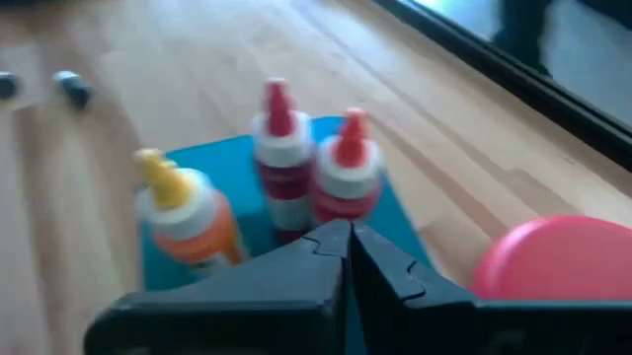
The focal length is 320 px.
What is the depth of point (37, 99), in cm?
30.0
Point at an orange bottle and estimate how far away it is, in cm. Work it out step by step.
Pixel: (183, 206)
Endpoints: (151, 227), (219, 191)
Apparent size = sqrt((219 - 151)**2 + (227 - 191)**2) = 77 px
Physical size ~ 3.0 cm
Distance from the camera = focal length * physical size / apparent size = 320 * 3.0 / 77 = 12.5 cm
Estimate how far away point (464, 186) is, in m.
0.251
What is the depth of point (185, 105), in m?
0.299
